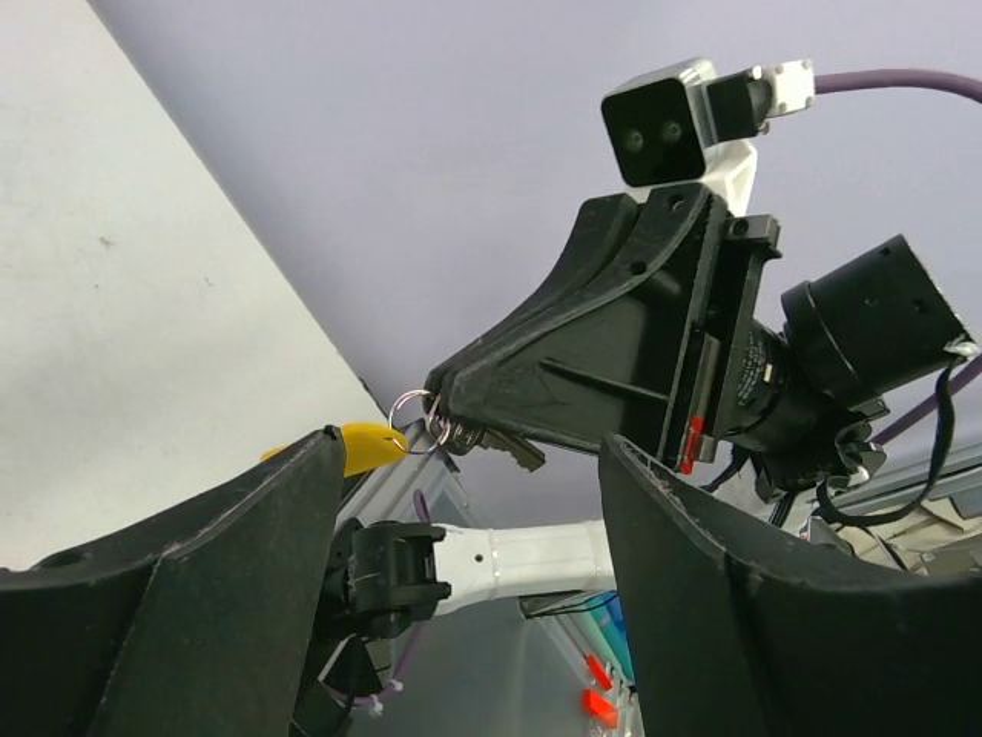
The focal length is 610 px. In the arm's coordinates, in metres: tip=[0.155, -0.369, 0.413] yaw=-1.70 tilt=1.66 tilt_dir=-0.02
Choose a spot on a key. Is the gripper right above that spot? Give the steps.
Key: at (505, 446)
Going straight down, the gripper lands: left of the image
Error right in the image ≈ 0.026 m
Error up in the image ≈ 0.022 m
Image right, in the arm's axes = (cos(yaw), sin(yaw)) = (cos(-1.70), sin(-1.70)) = (-0.129, -0.992)
Image up, in the arm's axes = (-sin(yaw), cos(yaw)) = (0.992, -0.129)
Move = error right × image right + error up × image up = 0.026 × (-0.129, -0.992) + 0.022 × (0.992, -0.129) = (0.018, -0.029) m
New position = tip + move = (0.155, -0.369) + (0.018, -0.029) = (0.173, -0.398) m
Length of the move = √(0.018² + (-0.029)²) = 0.034 m
Lined up (within 0.02 m)? 0.034 ≥ 0.02, so no
